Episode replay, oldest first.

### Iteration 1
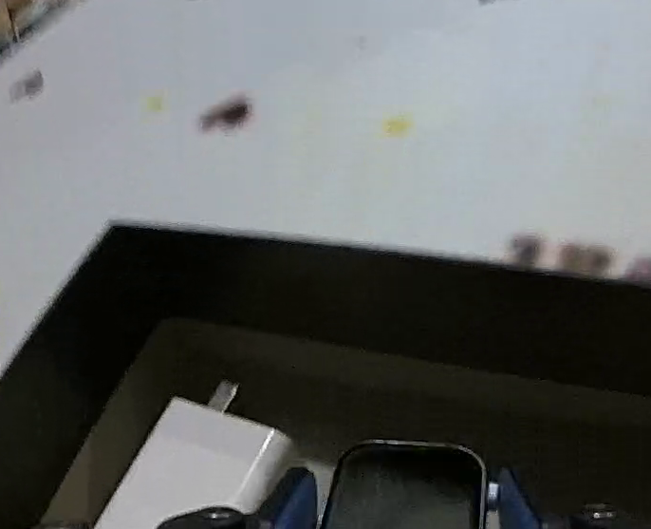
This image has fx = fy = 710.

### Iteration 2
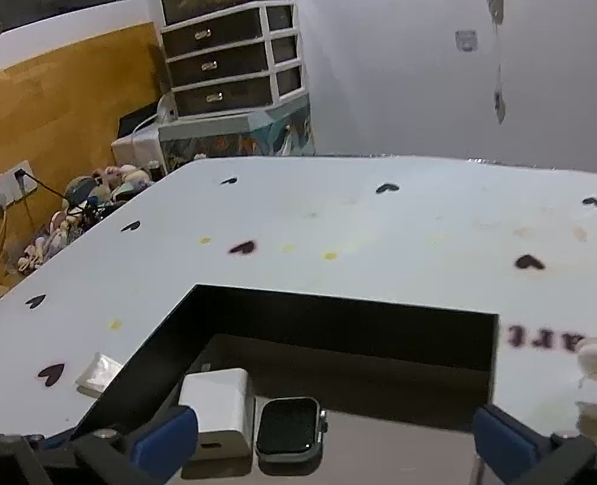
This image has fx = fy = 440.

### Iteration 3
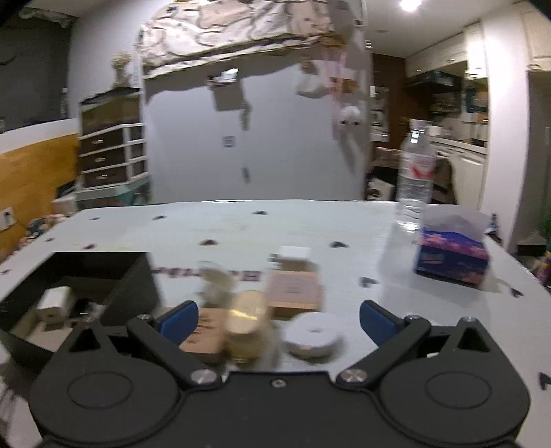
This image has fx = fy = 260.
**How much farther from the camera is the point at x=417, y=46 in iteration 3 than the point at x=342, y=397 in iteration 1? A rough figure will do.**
164cm


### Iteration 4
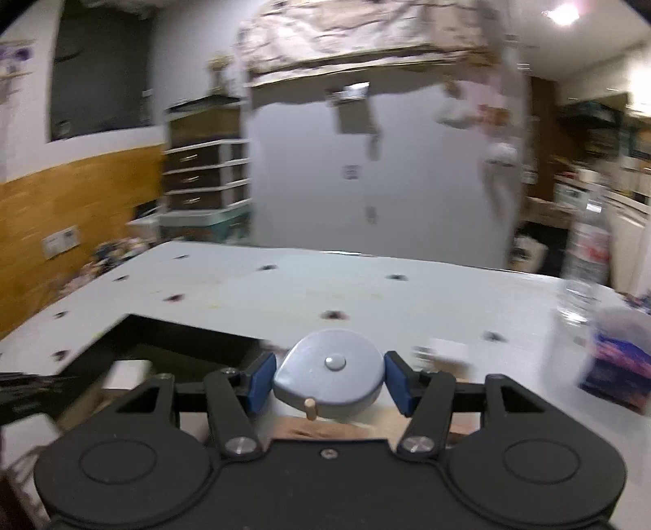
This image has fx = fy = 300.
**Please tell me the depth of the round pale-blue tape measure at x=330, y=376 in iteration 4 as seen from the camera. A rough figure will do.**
12cm


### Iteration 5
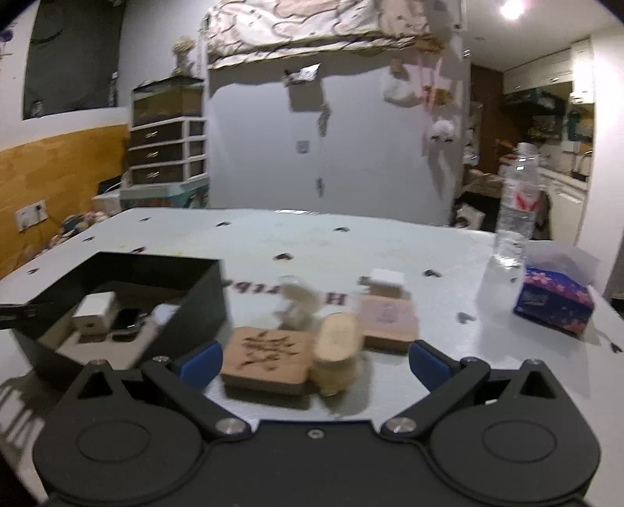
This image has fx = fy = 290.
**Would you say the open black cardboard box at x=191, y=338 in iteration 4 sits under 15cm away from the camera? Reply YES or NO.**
NO

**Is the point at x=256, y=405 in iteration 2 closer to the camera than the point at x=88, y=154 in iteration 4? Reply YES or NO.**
YES

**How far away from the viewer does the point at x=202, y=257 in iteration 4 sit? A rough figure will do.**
65cm

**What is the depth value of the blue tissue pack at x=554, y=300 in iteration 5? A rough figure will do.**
27cm

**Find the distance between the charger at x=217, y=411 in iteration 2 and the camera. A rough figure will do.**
24cm

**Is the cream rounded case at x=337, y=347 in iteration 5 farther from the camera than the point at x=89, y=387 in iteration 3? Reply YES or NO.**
YES

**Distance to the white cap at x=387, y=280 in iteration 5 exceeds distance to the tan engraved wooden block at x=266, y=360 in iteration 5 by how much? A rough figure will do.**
11cm

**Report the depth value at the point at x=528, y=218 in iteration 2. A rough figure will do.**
42cm

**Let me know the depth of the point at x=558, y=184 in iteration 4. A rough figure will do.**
219cm

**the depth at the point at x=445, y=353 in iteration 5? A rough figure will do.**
26cm

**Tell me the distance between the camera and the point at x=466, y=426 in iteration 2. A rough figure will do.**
23cm

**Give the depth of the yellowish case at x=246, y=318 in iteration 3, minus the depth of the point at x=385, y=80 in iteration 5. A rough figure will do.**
-71cm

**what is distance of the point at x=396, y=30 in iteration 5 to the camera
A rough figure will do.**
80cm

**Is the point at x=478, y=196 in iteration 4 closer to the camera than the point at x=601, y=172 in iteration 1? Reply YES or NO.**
NO

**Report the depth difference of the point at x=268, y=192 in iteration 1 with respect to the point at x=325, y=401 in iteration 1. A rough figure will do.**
10cm

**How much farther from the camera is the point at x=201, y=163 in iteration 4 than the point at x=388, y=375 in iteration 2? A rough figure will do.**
79cm

